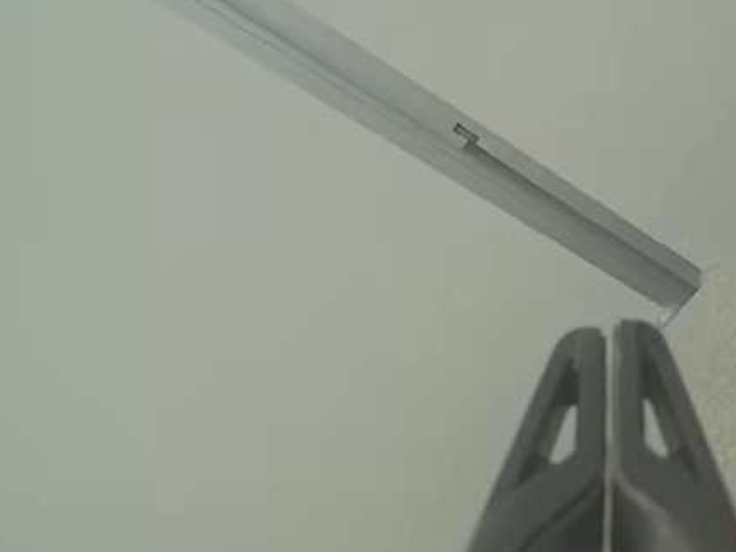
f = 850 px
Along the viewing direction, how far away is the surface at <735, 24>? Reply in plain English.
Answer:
Somewhere near 62.9 cm.
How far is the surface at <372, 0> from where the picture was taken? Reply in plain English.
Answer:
The camera is 69.2 cm from the surface at <372, 0>.
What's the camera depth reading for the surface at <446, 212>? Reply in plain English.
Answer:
Maybe 76.5 cm.
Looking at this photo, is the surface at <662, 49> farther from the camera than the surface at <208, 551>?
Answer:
no
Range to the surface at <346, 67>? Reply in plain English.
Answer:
Approximately 72.4 cm.
